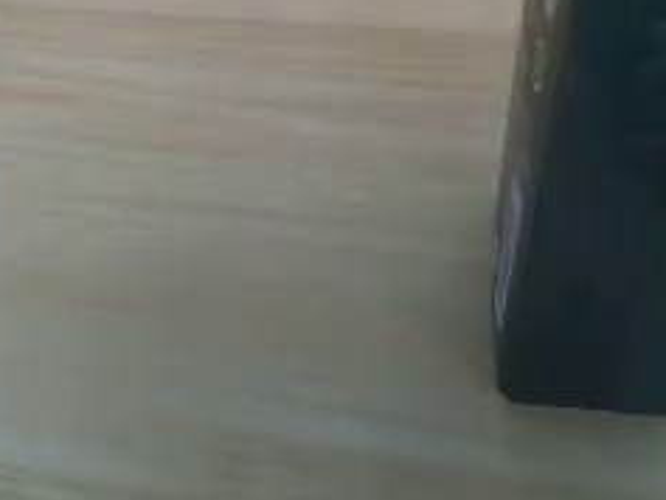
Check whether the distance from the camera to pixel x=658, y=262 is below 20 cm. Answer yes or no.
Yes

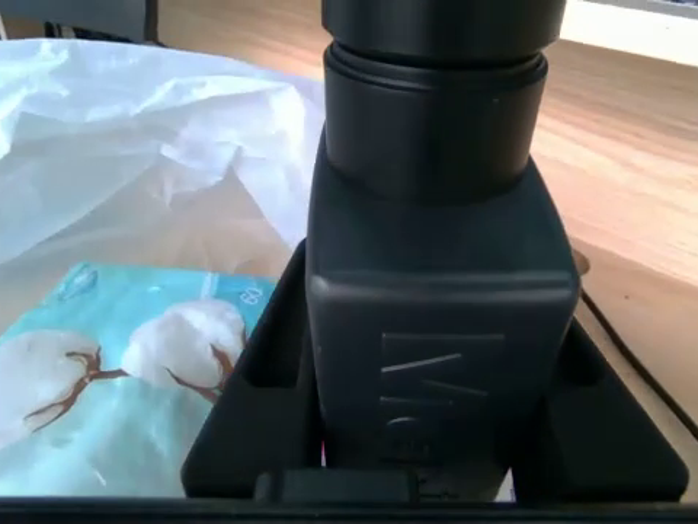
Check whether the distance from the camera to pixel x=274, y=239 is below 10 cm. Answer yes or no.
No

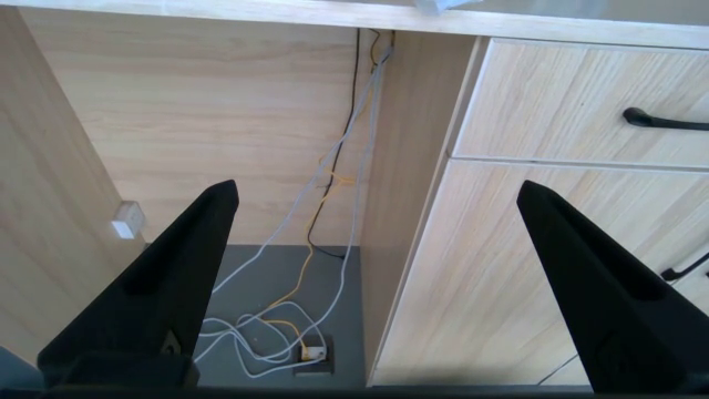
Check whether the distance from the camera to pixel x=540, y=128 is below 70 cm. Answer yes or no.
Yes

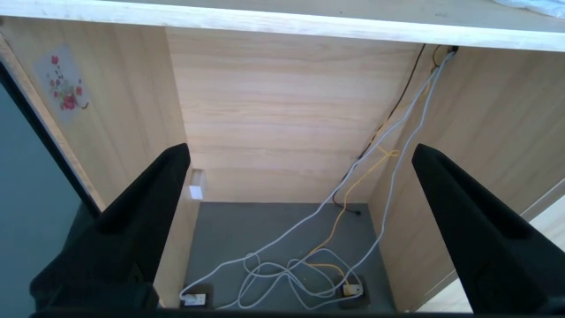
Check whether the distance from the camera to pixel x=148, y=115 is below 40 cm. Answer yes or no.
No

